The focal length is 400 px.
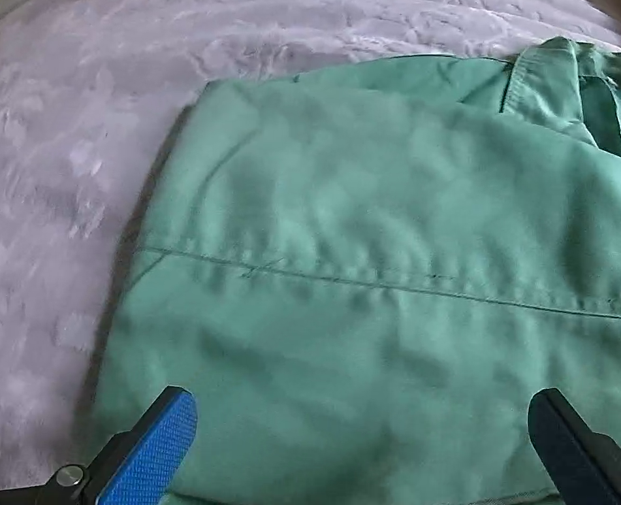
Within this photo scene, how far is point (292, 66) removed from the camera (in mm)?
236

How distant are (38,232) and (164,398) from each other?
0.15m

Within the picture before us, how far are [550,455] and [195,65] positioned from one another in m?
0.28

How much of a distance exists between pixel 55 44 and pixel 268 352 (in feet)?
1.14

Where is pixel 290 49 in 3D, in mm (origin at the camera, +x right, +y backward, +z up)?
(-16, -244, 135)

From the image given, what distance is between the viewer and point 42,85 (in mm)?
246

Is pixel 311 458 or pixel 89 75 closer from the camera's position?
pixel 311 458

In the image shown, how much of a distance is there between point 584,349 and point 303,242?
0.416ft

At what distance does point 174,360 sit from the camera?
0.14 m

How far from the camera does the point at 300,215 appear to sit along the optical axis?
6.72 inches

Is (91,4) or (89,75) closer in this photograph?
(89,75)

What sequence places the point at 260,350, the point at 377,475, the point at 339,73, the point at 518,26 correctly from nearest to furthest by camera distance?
the point at 377,475
the point at 260,350
the point at 339,73
the point at 518,26

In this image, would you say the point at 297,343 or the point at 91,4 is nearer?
the point at 297,343

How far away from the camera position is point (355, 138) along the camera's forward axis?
190mm

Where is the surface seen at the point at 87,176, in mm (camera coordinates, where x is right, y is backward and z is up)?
(-129, -204, 44)

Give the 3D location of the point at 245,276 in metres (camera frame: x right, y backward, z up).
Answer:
(-0.026, -0.158, -0.009)

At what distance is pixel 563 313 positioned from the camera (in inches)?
5.70

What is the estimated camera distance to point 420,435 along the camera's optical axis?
126 mm

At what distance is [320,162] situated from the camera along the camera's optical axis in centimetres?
18.4

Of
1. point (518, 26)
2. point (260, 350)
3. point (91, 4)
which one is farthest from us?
point (91, 4)

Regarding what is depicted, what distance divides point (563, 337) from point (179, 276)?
0.16 meters

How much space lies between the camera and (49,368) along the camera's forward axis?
0.500 ft

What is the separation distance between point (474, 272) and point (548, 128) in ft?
0.35
